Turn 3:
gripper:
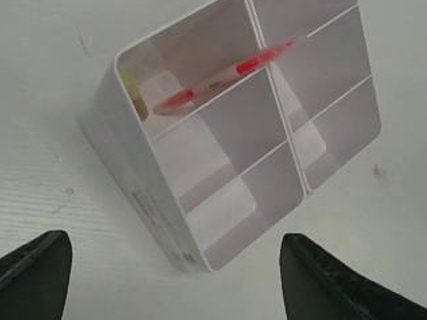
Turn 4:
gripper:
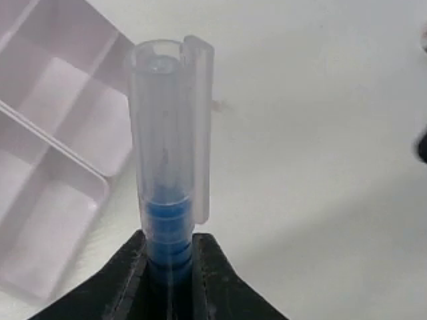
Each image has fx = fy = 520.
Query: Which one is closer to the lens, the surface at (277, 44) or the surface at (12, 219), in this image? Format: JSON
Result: {"estimate": "surface at (12, 219)"}
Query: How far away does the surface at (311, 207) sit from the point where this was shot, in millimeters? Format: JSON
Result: {"estimate_mm": 471}
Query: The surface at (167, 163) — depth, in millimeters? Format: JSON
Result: {"estimate_mm": 89}
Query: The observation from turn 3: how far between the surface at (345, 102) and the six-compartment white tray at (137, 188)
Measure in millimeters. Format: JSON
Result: {"estimate_mm": 186}
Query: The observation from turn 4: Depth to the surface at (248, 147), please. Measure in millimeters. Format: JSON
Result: {"estimate_mm": 470}
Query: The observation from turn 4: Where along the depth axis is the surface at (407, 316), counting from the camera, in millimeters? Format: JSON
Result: {"estimate_mm": 467}
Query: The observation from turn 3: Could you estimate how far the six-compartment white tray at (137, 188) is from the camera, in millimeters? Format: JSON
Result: {"estimate_mm": 363}
